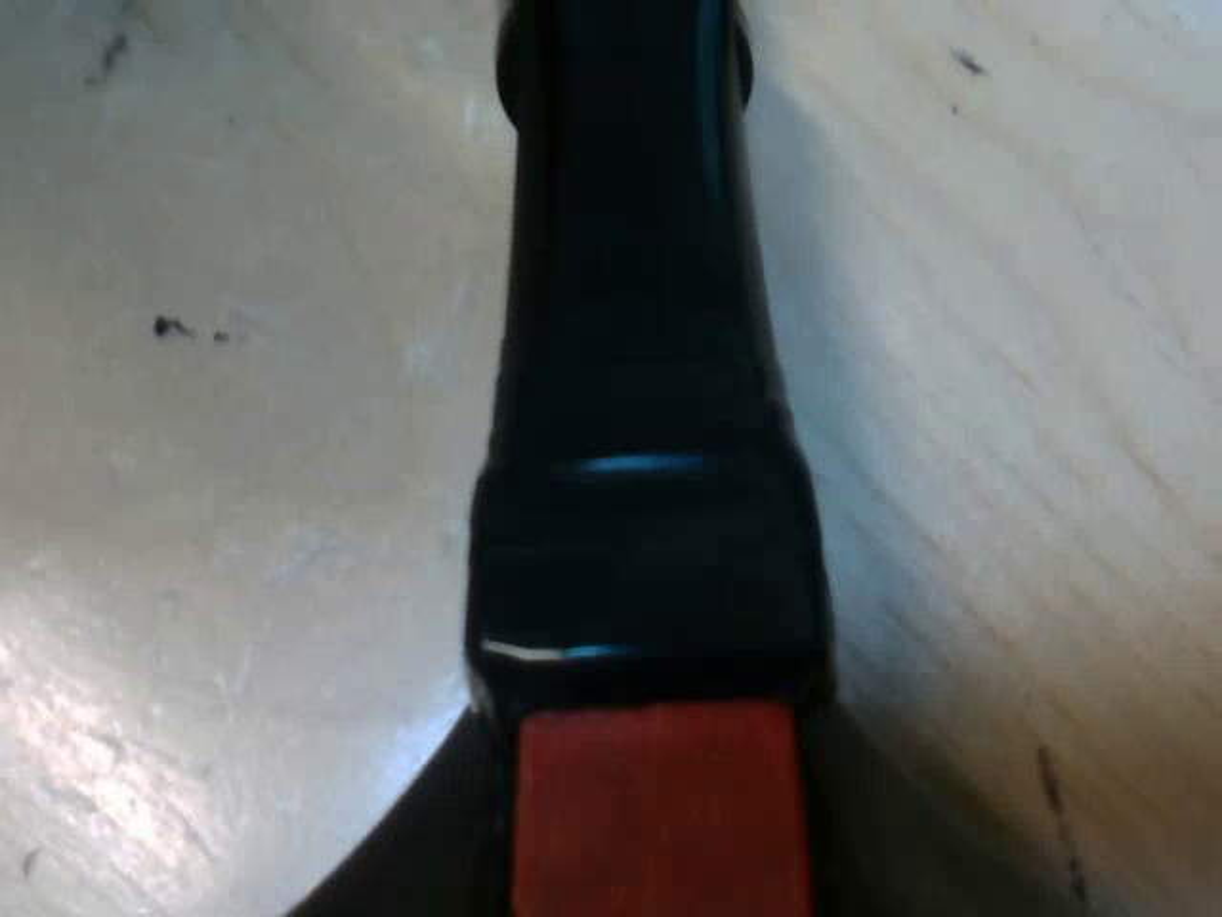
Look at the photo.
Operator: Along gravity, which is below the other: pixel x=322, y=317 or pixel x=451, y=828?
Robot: It's pixel x=322, y=317.
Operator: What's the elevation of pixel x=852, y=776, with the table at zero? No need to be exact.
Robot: It's 5 centimetres up.
